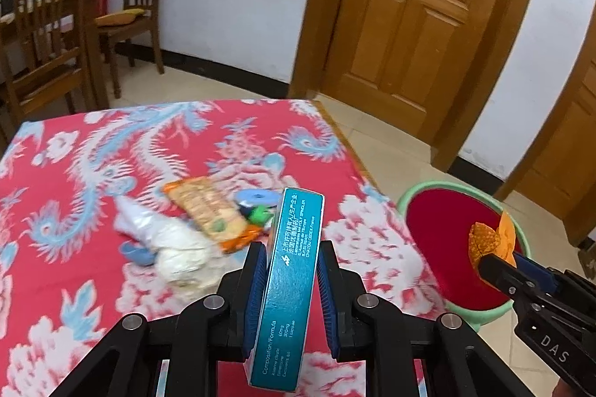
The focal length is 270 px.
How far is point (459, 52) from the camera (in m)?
1.119
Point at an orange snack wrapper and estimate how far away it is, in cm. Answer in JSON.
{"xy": [210, 212], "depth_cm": 24.3}
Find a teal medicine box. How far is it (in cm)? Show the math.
Position in the image: (288, 288)
Endpoints: (266, 285), (311, 293)
Apparent size = √((311 − 266)² + (293 − 285)²) = 46 px
Physical size ≈ 1.7 cm
Depth = focal length × physical size / apparent size = 270 × 1.7 / 46 = 10.0 cm
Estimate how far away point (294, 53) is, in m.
1.322
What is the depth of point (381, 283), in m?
0.242
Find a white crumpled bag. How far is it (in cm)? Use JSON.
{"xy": [176, 253], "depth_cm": 16.7}
